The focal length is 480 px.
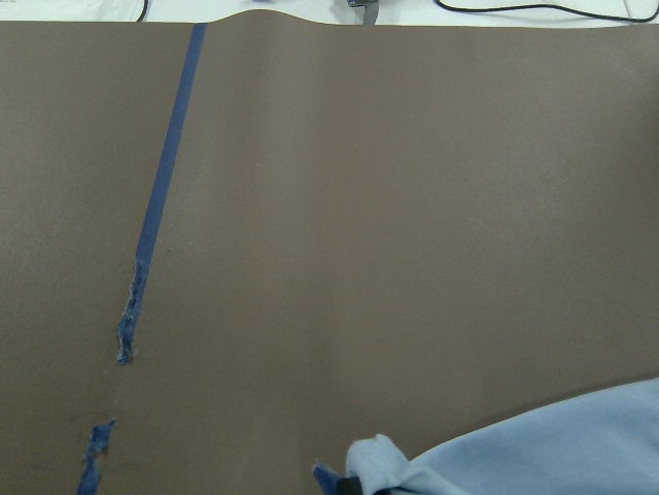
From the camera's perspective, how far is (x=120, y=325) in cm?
26.0

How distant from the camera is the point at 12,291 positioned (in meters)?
0.27

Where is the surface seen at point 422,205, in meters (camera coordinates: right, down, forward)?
(0.056, -0.027, 0.289)

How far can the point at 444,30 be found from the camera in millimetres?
355

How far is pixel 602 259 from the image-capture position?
0.885 feet

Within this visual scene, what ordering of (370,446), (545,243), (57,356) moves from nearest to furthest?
1. (370,446)
2. (57,356)
3. (545,243)

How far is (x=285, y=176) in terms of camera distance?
301mm

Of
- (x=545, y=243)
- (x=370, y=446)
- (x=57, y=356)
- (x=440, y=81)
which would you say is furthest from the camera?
(x=440, y=81)

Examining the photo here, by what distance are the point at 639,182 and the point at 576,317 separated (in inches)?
4.06

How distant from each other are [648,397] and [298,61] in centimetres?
29.6

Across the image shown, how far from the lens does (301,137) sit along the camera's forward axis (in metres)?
0.31

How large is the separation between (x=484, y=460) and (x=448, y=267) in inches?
3.94

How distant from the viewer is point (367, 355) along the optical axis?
25.0 centimetres

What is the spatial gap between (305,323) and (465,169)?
139 mm

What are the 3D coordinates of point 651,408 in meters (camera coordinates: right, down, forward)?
(0.157, 0.077, 0.232)

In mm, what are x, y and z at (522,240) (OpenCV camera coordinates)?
(111, -6, 277)

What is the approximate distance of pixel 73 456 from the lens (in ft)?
0.76

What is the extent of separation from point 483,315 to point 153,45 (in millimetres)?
300

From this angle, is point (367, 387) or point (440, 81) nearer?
point (367, 387)

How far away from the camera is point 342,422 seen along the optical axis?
0.23 m

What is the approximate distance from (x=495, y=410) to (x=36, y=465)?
0.738 feet

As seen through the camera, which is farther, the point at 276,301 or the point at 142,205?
the point at 142,205
